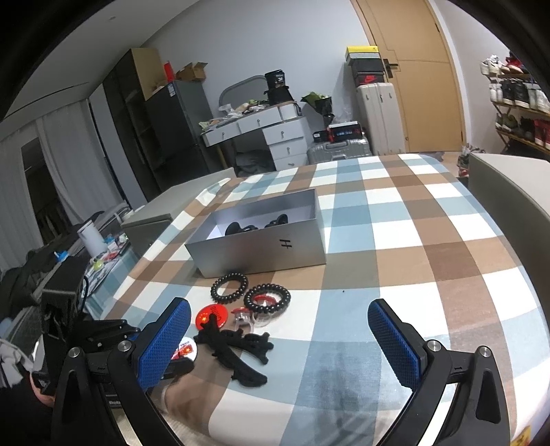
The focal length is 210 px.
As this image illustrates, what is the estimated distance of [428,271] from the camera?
0.191 metres

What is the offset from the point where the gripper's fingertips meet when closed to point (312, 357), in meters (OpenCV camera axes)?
(0.026, 0.067, 0.032)

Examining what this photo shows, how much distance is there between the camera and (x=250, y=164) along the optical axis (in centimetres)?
204.0

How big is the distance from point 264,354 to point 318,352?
49 mm

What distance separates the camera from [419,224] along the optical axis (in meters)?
0.258

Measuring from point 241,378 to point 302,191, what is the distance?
254 millimetres

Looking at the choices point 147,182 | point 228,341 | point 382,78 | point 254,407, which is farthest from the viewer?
point 147,182

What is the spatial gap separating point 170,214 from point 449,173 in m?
0.719

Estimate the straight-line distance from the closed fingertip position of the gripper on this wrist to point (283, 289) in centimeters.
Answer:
10.6

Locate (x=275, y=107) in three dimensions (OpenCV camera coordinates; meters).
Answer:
(-0.038, -1.091, 1.520)

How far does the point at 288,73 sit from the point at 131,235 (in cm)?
202.6

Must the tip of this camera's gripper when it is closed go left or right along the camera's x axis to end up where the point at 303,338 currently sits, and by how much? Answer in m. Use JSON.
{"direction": "right", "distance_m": 0.020}

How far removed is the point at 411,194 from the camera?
33.3 centimetres

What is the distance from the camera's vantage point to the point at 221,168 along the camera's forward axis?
2.168 meters

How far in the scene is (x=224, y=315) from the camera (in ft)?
0.751

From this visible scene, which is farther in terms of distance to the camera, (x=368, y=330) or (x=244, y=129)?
(x=244, y=129)

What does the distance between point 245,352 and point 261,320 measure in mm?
40

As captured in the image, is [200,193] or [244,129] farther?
[244,129]

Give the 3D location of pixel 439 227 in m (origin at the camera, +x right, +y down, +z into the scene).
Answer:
(0.224, -0.015, 0.236)

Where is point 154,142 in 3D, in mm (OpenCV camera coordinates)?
(-1524, -1157, 2045)

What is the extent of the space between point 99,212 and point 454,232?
8.878 ft

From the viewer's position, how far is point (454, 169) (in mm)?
1241

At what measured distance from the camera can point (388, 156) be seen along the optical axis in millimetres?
538

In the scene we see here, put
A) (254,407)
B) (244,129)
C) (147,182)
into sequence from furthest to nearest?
(147,182) > (244,129) > (254,407)

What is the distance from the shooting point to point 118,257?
776 millimetres

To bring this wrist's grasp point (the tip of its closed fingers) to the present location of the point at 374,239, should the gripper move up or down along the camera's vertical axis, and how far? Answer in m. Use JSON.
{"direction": "up", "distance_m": 0.035}

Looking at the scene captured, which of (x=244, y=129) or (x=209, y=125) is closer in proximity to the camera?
(x=244, y=129)
